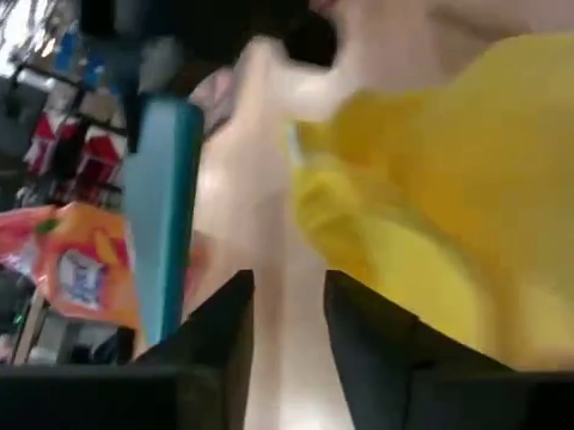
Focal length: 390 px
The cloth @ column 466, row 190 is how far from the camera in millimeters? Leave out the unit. 181
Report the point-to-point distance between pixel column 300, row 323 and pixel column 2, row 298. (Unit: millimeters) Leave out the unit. 3126
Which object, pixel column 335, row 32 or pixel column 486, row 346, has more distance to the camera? pixel column 335, row 32
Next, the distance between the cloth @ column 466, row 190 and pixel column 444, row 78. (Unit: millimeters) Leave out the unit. 74
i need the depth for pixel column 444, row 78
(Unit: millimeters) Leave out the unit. 219
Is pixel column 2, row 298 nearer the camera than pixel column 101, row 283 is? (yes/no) no
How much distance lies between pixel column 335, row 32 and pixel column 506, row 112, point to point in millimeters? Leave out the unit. 93
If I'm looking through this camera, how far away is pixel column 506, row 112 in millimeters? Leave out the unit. 176
